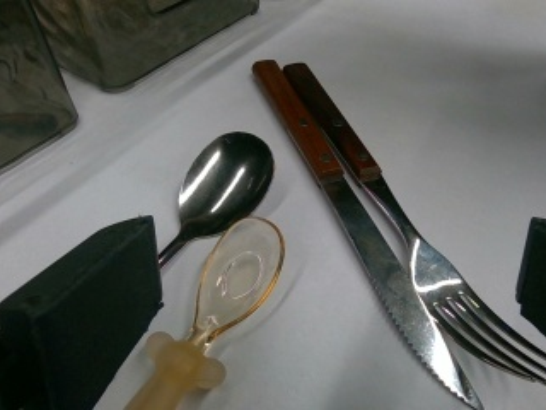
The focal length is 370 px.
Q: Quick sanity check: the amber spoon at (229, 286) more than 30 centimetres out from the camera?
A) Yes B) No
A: B
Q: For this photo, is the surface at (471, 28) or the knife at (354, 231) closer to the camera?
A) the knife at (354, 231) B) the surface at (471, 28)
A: A
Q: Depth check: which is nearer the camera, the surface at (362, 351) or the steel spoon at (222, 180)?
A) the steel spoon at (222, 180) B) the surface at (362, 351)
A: B
